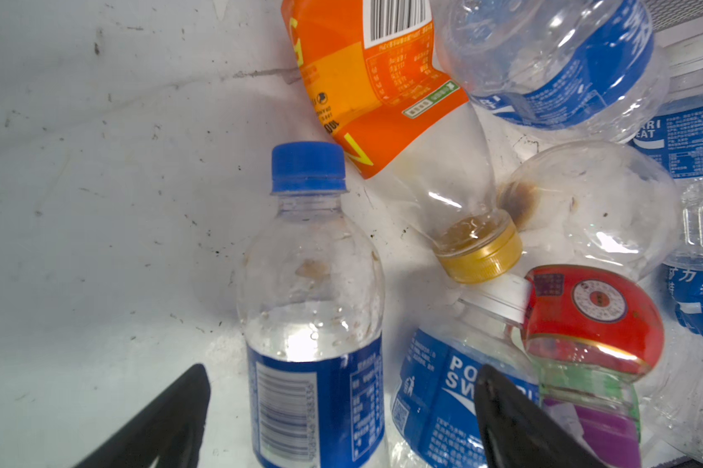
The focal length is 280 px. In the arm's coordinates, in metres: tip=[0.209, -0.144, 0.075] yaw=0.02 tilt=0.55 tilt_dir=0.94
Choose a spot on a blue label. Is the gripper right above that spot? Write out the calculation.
Blue label: pixel (317, 401)
Spot straight below the gripper: (340, 380)
Gap right in the picture ≈ -0.007 m
Gap up in the picture ≈ -0.006 m
Picture right, in the arm's axes = (cos(yaw), sin(yaw)) = (cos(0.02), sin(0.02)) = (1.000, 0.020)
Picture up, in the arm's axes = (-sin(yaw), cos(yaw)) = (-0.020, 1.000)
Move = gap right · picture right + gap up · picture up = -0.007 · (1.000, 0.020) + (-0.006) · (-0.020, 1.000) = (-0.007, -0.006) m
New position = tip + move = (0.209, -0.144) + (-0.007, -0.006) = (0.202, -0.150) m
Length of the move = √((-0.007)² + (-0.006)²) = 0.009 m
Lined up (within 0.02 m)? 0.009 < 0.02, so yes
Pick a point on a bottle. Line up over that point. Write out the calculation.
Bottle: pixel (311, 295)
Spot straight below the gripper: (340, 380)
Gap right in the picture ≈ -0.007 m
Gap up in the picture ≈ 0.026 m
Picture right, in the arm's axes = (cos(yaw), sin(yaw)) = (cos(0.02), sin(0.02)) = (1.000, 0.020)
Picture up, in the arm's axes = (-sin(yaw), cos(yaw)) = (-0.020, 1.000)
Move = gap right · picture right + gap up · picture up = -0.007 · (1.000, 0.020) + 0.026 · (-0.020, 1.000) = (-0.008, 0.026) m
New position = tip + move = (0.209, -0.144) + (-0.008, 0.026) = (0.201, -0.118) m
Length of the move = √((-0.008)² + 0.026²) = 0.027 m
Already lined up (within 0.02 m)? 0.027 ≥ 0.02, so no
